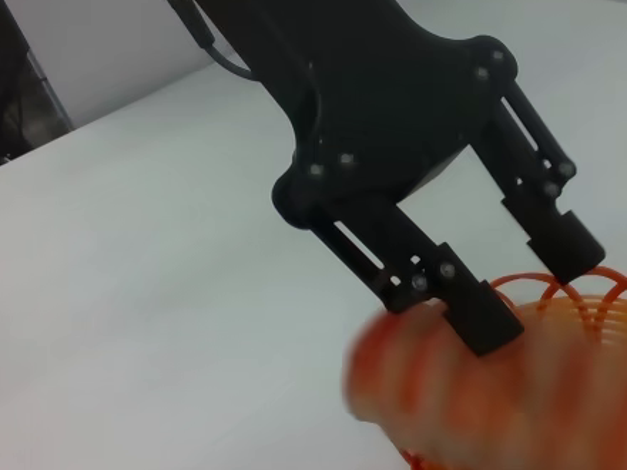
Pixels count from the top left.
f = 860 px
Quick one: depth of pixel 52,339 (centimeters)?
Roughly 54.0 centimeters
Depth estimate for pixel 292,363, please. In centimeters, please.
Roughly 43.4 centimeters
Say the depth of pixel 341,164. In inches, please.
Roughly 8.3 inches
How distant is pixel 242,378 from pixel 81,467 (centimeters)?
Roughly 8.6 centimeters
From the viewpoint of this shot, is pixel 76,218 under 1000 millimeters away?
Yes
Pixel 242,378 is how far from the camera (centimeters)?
Roughly 43.8 centimeters
